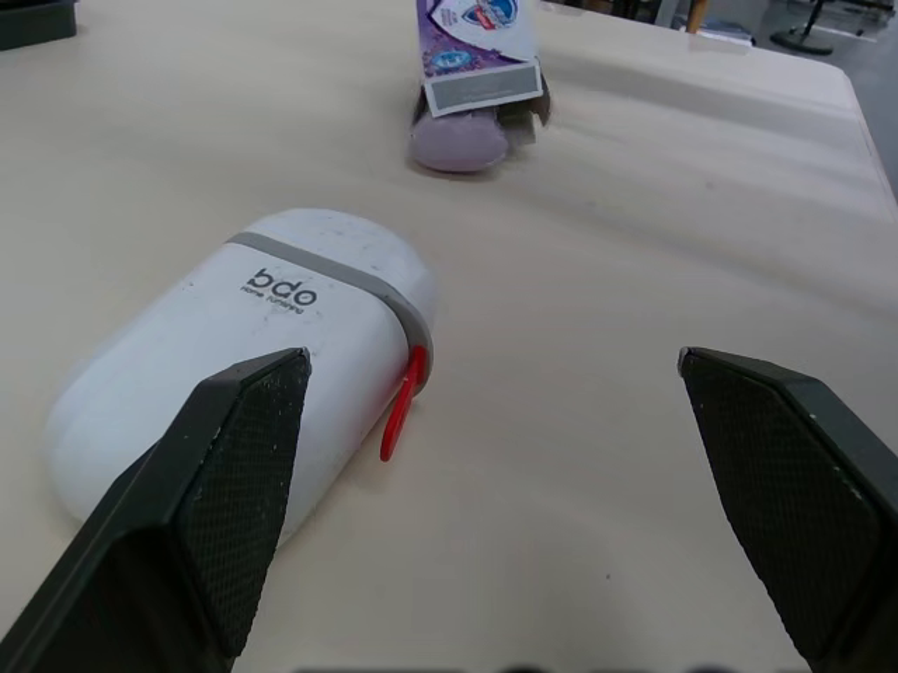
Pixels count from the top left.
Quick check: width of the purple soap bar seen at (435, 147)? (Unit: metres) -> about 0.027 metres
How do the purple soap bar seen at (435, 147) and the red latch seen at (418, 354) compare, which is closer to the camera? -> the red latch
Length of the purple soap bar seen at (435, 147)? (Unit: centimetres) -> about 4.8 centimetres
